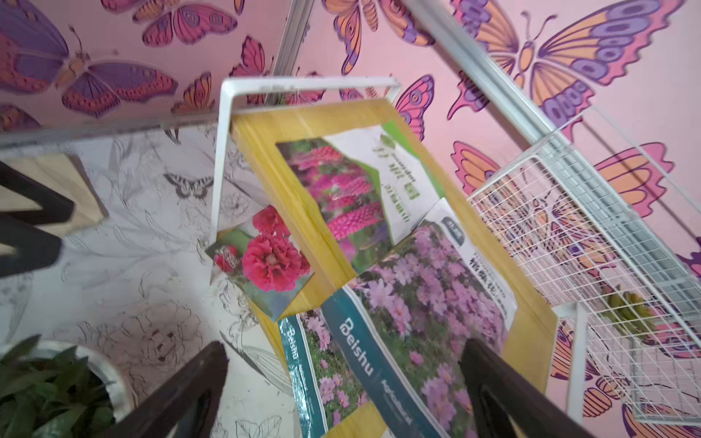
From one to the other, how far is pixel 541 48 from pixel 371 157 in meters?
0.322

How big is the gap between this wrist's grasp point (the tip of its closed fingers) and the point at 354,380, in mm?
226

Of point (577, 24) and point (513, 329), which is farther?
point (577, 24)

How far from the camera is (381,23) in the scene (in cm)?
46.7

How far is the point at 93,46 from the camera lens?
40.1 centimetres

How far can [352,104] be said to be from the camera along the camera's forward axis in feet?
0.833

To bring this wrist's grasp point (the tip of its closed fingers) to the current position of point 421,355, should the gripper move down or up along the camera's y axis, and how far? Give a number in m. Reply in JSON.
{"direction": "down", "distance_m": 0.030}

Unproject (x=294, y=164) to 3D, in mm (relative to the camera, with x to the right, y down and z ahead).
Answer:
(-36, -34, 178)

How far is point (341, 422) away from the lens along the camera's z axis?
26.4 cm

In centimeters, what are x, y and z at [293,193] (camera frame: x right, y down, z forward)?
(-3.4, -1.4, 16.6)

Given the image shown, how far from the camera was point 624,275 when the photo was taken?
357mm

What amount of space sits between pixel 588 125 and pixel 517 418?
423mm

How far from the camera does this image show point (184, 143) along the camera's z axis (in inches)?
20.06

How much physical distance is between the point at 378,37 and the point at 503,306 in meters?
0.485

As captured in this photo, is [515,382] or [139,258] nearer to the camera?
[515,382]

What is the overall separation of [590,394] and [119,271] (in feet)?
2.663

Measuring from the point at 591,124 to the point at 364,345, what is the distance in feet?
1.372

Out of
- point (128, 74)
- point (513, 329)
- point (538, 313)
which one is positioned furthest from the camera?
point (128, 74)

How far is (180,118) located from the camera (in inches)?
22.63

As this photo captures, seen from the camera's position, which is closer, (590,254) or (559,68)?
(559,68)

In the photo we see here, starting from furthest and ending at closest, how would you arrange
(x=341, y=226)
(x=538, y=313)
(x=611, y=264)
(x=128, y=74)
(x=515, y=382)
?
(x=128, y=74), (x=611, y=264), (x=538, y=313), (x=341, y=226), (x=515, y=382)

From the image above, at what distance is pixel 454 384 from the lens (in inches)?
6.00

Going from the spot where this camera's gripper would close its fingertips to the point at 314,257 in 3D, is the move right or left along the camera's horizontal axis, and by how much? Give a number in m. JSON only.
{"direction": "left", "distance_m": 0.019}

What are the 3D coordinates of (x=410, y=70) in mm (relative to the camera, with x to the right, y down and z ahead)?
(125, -253, 462)

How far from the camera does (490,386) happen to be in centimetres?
7.9

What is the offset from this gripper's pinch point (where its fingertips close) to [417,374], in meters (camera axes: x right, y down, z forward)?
(0.042, 0.036, 0.049)
